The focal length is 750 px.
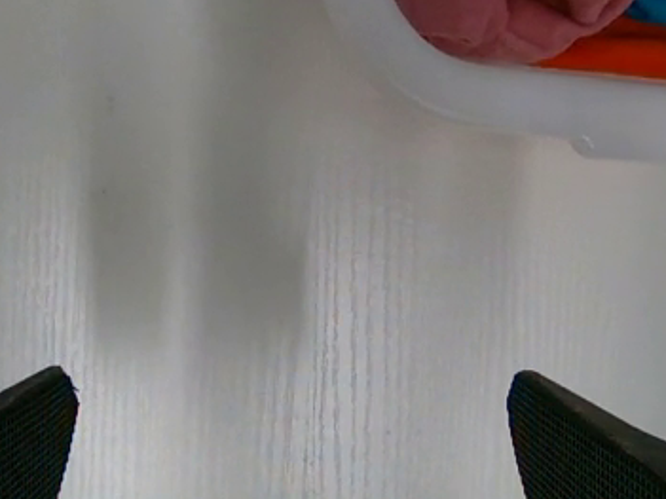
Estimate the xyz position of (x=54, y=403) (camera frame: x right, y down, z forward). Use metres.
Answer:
(-0.052, 0.028, 0.133)

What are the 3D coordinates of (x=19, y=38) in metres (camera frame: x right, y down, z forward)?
(-0.100, -0.067, 0.237)

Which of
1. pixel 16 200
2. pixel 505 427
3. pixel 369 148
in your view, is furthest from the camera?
pixel 505 427

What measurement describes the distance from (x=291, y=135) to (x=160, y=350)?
0.087m

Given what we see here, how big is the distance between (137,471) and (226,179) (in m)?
0.109

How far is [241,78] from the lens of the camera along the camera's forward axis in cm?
25.3

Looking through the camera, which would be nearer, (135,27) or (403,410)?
(135,27)

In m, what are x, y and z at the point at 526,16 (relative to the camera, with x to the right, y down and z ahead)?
(0.046, -0.056, 0.184)

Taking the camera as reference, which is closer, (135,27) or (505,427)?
(135,27)

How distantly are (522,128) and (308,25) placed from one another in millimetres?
112

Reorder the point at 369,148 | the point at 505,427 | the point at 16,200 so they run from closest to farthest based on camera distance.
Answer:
the point at 16,200 → the point at 369,148 → the point at 505,427

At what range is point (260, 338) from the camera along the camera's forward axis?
26.3 centimetres

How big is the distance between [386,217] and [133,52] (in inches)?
4.03

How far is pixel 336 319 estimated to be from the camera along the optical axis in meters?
0.269

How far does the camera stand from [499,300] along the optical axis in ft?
0.921

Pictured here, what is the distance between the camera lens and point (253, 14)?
251 mm

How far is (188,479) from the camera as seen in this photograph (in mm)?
264

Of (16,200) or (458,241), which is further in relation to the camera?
(458,241)

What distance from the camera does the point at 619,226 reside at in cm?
28.8

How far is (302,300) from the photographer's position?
0.265 meters

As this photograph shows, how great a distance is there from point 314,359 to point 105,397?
7.5 cm

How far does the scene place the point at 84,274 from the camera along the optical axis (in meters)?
0.249

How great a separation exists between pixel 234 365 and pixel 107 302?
4.9 centimetres
